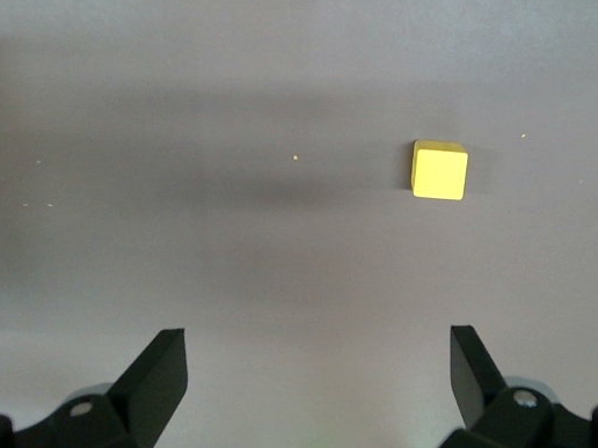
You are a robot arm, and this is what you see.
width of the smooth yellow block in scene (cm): 5.2
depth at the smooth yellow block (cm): 44.3
